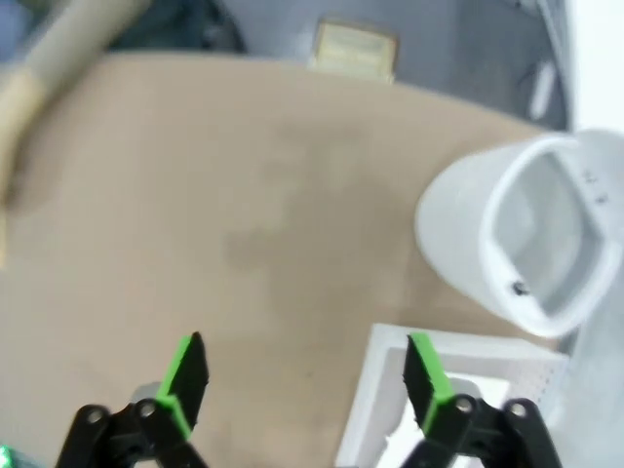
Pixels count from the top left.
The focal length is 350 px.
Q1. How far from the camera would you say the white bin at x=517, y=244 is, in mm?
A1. 332 mm.

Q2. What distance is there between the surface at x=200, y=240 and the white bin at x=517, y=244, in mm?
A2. Approximately 325 mm.

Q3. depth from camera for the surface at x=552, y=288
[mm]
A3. 258 mm or so.

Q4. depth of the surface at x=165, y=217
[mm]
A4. 326 mm, roughly.

